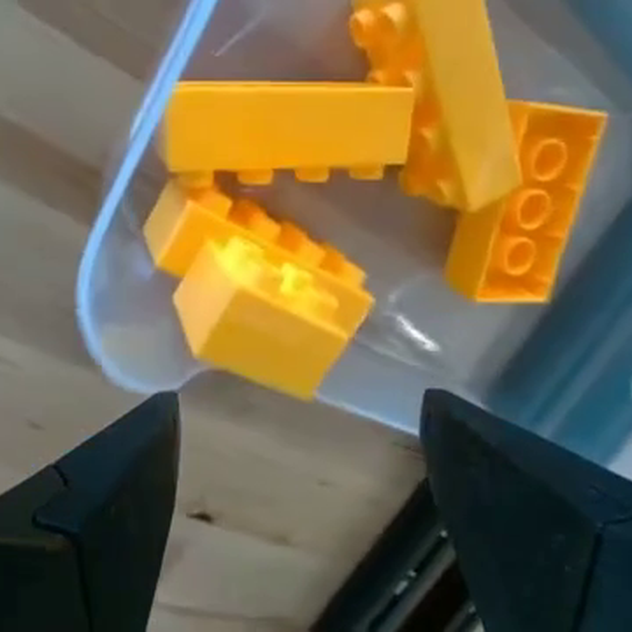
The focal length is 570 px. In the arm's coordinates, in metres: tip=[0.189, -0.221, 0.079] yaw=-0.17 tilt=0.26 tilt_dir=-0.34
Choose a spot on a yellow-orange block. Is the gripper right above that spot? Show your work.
Yellow-orange block: pixel (255, 309)
Where the gripper would land: (260, 341)
Gap right in the image: about -0.002 m
Gap up in the image: about 0.009 m
Image right, in the arm's axes = (cos(yaw), sin(yaw)) = (cos(-0.17), sin(-0.17)) = (0.986, -0.169)
Image up, in the arm's axes = (-sin(yaw), cos(yaw)) = (0.169, 0.986)
Move = gap right * image right + gap up * image up = -0.002 * (0.986, -0.169) + 0.009 * (0.169, 0.986) = (0.000, 0.009) m
New position = tip + move = (0.189, -0.221) + (0.000, 0.009) = (0.189, -0.212) m
Length of the move = sqrt(0.000^2 + 0.009^2) = 0.009 m
Lined up (within 0.02 m)? 0.009 < 0.02, so yes
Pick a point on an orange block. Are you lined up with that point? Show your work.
Orange block: pixel (197, 218)
Where the gripper would land: (260, 341)
Gap right in the image: about -0.012 m
Gap up in the image: about 0.026 m
Image right, in the arm's axes = (cos(yaw), sin(yaw)) = (cos(-0.17), sin(-0.17)) = (0.986, -0.169)
Image up, in the arm's axes = (-sin(yaw), cos(yaw)) = (0.169, 0.986)
Move = gap right * image right + gap up * image up = -0.012 * (0.986, -0.169) + 0.026 * (0.169, 0.986) = (-0.007, 0.028) m
New position = tip + move = (0.189, -0.221) + (-0.007, 0.028) = (0.182, -0.193) m
Length of the move = sqrt((-0.007)^2 + 0.028^2) = 0.029 m
Lined up (within 0.02 m)? 0.029 >= 0.02, so no
